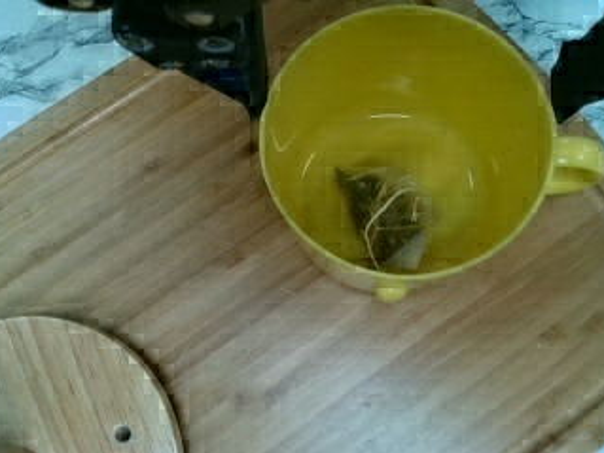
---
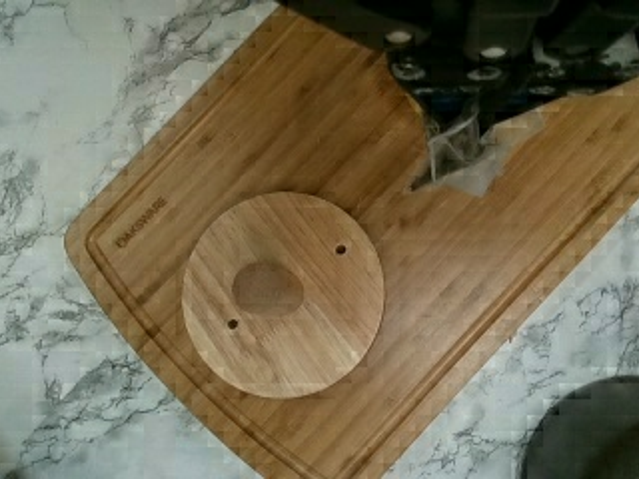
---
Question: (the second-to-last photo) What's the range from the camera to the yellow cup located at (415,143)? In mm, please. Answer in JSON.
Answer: {"result_mm": 289}

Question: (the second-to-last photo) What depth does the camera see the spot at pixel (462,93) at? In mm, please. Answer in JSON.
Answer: {"result_mm": 256}

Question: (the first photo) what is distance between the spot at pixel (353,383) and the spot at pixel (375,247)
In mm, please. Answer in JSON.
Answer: {"result_mm": 65}

